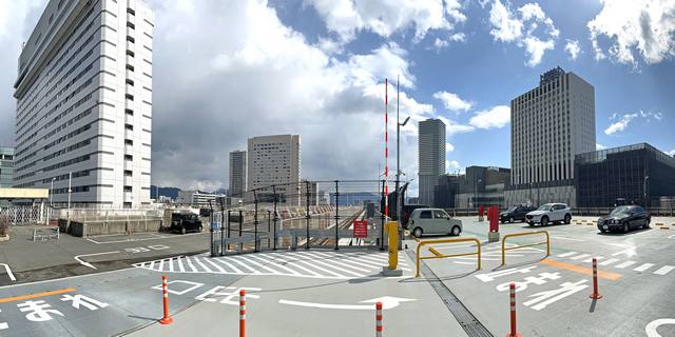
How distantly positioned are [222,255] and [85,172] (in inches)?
2173

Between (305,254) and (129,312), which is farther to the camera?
(305,254)

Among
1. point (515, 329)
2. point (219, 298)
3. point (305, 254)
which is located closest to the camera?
point (515, 329)

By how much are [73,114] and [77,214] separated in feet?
110

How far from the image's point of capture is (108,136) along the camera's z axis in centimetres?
5531

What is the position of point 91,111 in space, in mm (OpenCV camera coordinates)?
(-41369, -9656, 57500)

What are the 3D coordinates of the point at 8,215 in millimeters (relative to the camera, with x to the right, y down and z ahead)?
(-38212, 5459, 39812)

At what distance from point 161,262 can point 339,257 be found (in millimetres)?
7734

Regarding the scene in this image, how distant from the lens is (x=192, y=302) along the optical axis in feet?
27.2

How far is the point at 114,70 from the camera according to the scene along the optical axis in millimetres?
57062

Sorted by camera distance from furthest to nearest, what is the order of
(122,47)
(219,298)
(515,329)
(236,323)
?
(122,47), (219,298), (236,323), (515,329)

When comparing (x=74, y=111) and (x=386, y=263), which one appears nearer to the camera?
(x=386, y=263)

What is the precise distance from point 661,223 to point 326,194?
26.2m

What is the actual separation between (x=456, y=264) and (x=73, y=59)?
8028cm

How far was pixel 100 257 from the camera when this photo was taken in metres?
16.7

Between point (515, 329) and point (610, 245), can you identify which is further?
point (610, 245)

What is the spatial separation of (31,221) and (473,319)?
53.8 meters

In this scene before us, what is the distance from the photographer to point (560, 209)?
26.7m

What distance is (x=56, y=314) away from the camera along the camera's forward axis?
7.70 metres

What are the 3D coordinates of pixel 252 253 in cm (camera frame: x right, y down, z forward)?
(-403, 403, 1627)

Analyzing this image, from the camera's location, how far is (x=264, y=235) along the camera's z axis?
55.7 ft

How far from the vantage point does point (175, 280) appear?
10.8 m

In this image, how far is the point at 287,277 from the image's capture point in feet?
35.1
